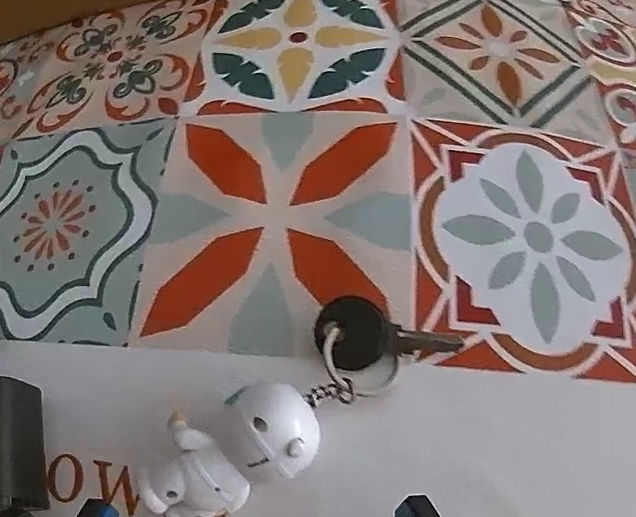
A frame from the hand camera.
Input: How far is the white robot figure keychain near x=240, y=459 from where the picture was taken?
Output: 11.6 centimeters
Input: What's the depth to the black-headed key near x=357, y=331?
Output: 14.3 centimeters
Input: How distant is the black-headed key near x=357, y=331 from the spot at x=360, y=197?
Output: 5.2 centimeters
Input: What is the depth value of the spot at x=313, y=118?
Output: 19.1 centimeters
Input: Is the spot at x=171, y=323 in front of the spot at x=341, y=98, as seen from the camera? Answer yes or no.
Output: yes
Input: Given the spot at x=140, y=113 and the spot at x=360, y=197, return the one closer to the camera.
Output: the spot at x=360, y=197
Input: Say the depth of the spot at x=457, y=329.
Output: 15.0 centimeters
